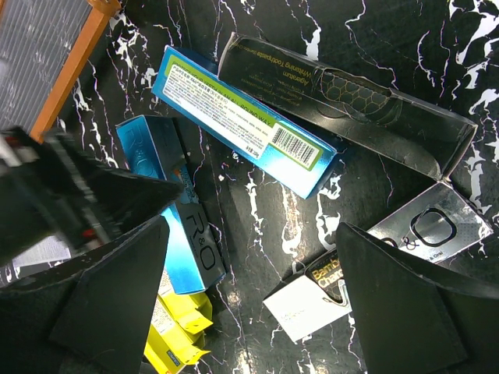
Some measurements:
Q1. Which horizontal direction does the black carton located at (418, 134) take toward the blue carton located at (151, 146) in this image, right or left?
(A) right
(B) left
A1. B

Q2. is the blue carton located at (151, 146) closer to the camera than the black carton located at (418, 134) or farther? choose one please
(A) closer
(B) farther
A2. B

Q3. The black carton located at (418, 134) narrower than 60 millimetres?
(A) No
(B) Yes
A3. B

